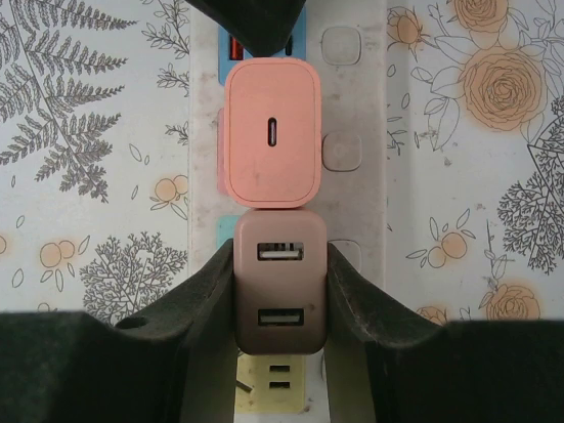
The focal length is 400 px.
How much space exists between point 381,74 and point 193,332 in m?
0.131

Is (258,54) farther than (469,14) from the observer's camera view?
No

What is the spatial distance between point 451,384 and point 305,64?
3.73 inches

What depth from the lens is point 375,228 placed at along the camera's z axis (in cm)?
15.7

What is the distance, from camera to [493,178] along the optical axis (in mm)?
188

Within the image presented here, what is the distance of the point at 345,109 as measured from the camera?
0.160 metres

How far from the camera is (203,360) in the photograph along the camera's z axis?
65 mm

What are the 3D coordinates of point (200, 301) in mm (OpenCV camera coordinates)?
(-18, 20, 89)

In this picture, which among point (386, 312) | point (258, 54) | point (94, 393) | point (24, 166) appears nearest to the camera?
point (94, 393)

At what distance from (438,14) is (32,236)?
0.215 meters

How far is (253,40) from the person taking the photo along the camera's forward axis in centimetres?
14.0

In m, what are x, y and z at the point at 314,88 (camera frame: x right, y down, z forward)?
(0.009, -0.034, 0.111)

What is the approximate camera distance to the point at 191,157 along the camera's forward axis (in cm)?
15.7

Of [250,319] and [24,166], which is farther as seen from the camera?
[24,166]

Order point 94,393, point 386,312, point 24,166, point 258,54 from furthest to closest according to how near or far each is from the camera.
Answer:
1. point 24,166
2. point 258,54
3. point 386,312
4. point 94,393

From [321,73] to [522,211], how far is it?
0.117 metres

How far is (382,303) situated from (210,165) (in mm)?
92

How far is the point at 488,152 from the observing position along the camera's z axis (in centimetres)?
18.7

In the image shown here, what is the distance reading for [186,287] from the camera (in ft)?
0.323

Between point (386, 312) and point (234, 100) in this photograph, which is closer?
point (386, 312)

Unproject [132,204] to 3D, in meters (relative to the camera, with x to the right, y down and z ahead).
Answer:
(-0.068, -0.003, 0.184)

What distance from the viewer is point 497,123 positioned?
0.615ft

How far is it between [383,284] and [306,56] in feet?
0.306
